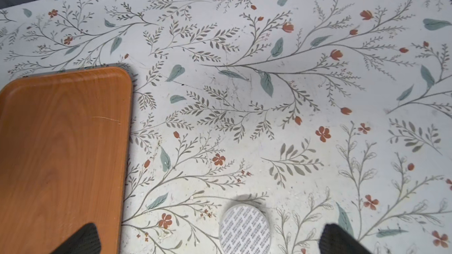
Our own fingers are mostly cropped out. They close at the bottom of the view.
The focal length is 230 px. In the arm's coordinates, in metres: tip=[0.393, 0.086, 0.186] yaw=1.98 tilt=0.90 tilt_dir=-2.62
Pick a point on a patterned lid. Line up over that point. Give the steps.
Patterned lid: pixel (244, 231)
Spot straight below the gripper: (235, 226)
Gap right in the picture ≈ 0.009 m
Gap up in the picture ≈ -0.004 m
Picture right, in the arm's axes = (cos(yaw), sin(yaw)) = (cos(1.98), sin(1.98)) = (-0.398, 0.917)
Picture up, in the arm's axes = (-sin(yaw), cos(yaw)) = (-0.917, -0.398)
Move = gap right × picture right + gap up × picture up = 0.009 × (-0.398, 0.917) + (-0.004) × (-0.917, -0.398) = (0.000, 0.010) m
Goal = tip + move = (0.393, 0.086) + (0.000, 0.010) = (0.393, 0.096) m
Distance to move = √(0.000² + 0.010²) = 0.010 m
Lined up before the move (within 0.02 m)? 0.010 < 0.02, so yes
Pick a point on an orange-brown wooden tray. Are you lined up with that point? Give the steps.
Orange-brown wooden tray: pixel (47, 183)
Spot straight below the gripper: (235, 226)
Gap right in the picture ≈ -0.241 m
Gap up in the picture ≈ 0.045 m
Picture right, in the arm's axes = (cos(yaw), sin(yaw)) = (cos(1.98), sin(1.98)) = (-0.398, 0.917)
Picture up, in the arm's axes = (-sin(yaw), cos(yaw)) = (-0.917, -0.398)
Move = gap right × picture right + gap up × picture up = -0.241 × (-0.398, 0.917) + 0.045 × (-0.917, -0.398) = (0.055, -0.239) m
Goal = tip + move = (0.393, 0.086) + (0.055, -0.239) = (0.448, -0.153) m
Distance to move = √(0.055² + (-0.239)²) = 0.245 m
Lined up (within 0.02 m)? 0.245 ≥ 0.02, so no
